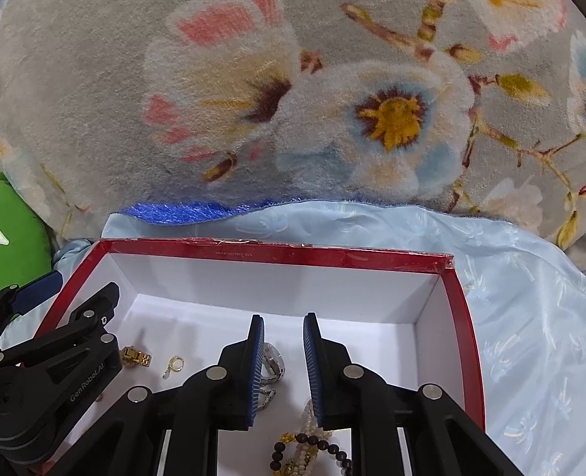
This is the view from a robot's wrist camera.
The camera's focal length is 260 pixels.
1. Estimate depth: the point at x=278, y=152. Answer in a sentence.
I'd say 26.8 cm.
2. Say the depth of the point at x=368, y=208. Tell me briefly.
Approximately 27.1 cm.
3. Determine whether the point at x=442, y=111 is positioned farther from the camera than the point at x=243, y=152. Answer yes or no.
no
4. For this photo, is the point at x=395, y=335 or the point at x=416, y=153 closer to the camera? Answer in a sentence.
The point at x=395, y=335 is nearer.
